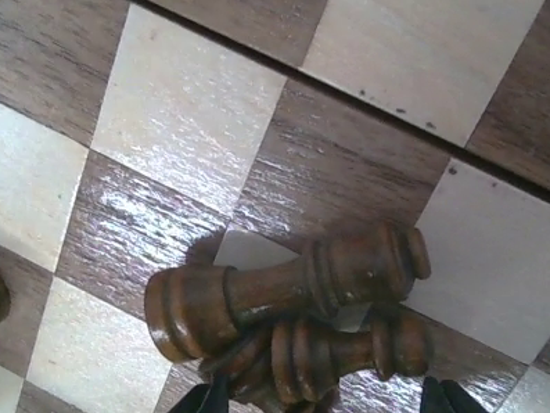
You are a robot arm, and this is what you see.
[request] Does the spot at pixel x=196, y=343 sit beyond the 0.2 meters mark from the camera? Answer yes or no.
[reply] No
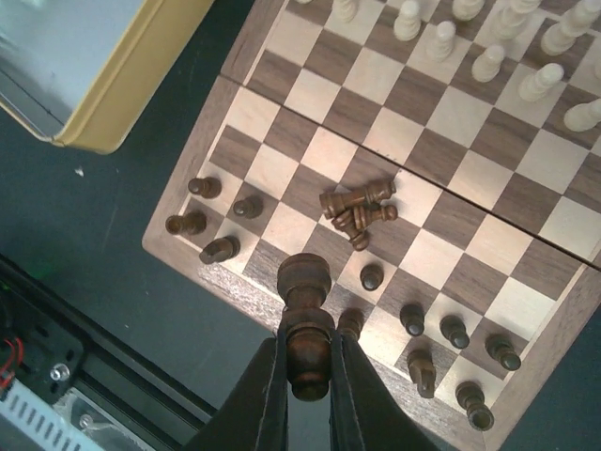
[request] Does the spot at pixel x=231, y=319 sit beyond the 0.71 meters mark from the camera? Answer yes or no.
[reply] No
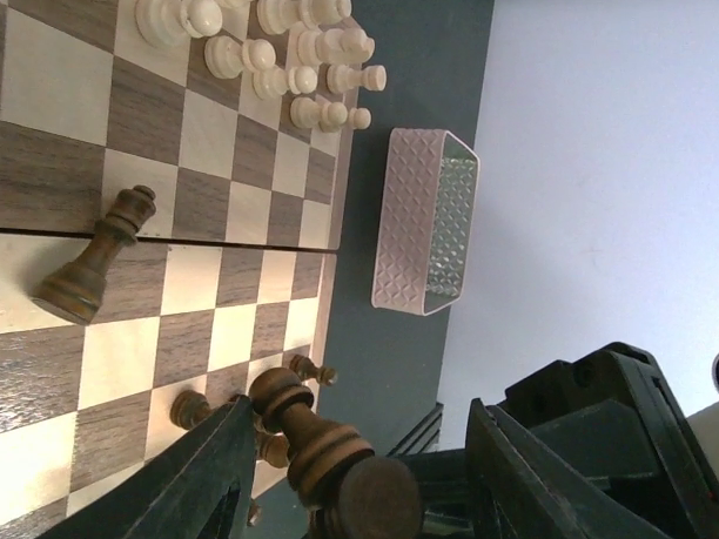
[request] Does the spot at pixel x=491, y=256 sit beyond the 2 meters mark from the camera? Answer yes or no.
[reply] No
